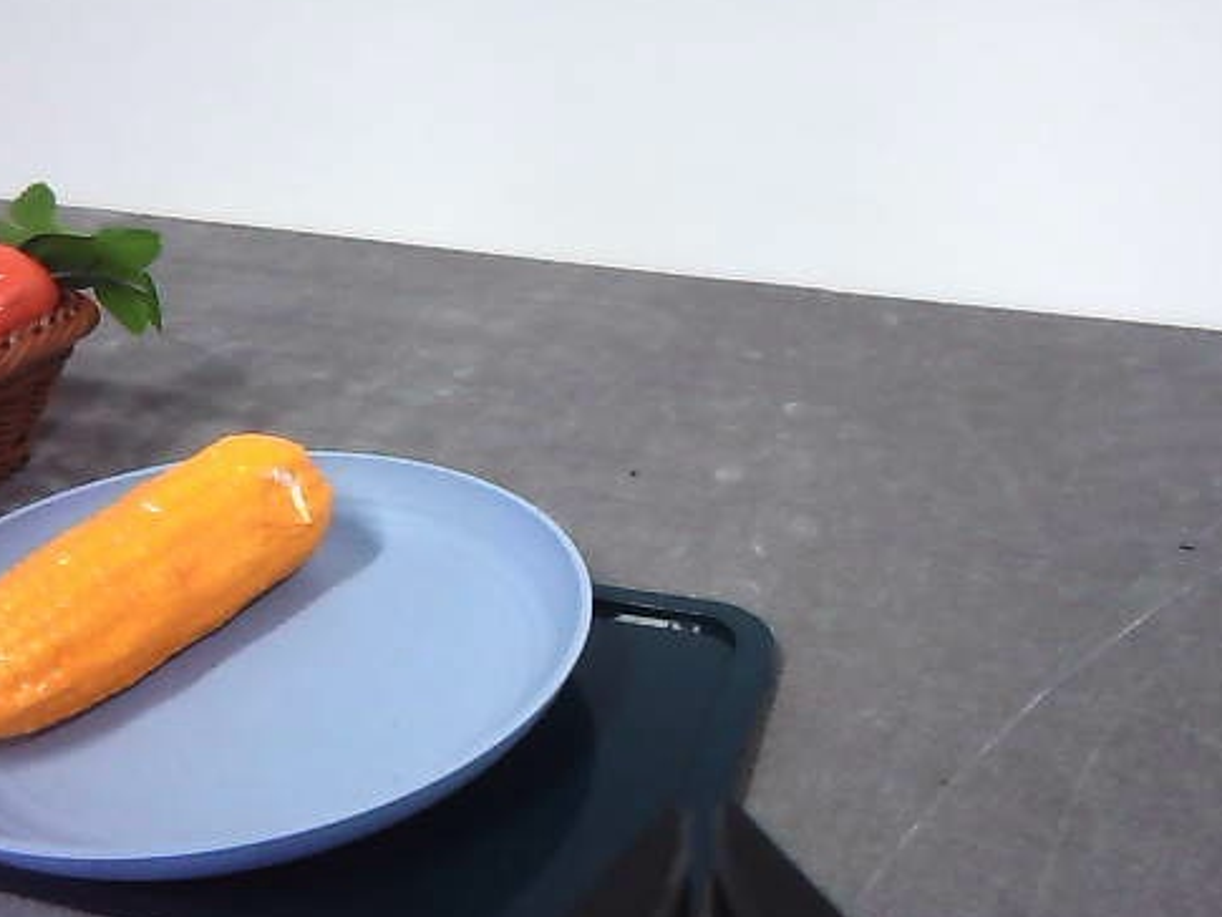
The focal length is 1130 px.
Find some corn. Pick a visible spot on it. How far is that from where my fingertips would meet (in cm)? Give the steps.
Where the fingertips would meet: at (704, 836), depth: about 12.3 cm
Corn: at (129, 585), depth: about 31.3 cm
Forward = object depth - fingertip depth = 31.3 - 12.3 = 19.0 cm
Right of the fingertips: about -15.6 cm
Down from the fingertips: about -2.4 cm
Distance = sqrt(forward^2 + right^2 + down^2) = sqrt(19.0^2 + (-15.6)^2 + (-2.4)^2) = 24.7 cm
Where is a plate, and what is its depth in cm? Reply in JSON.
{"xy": [411, 681], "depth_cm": 34.2}
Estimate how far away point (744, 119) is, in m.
0.689
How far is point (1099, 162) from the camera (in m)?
0.657
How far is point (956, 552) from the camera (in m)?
0.442
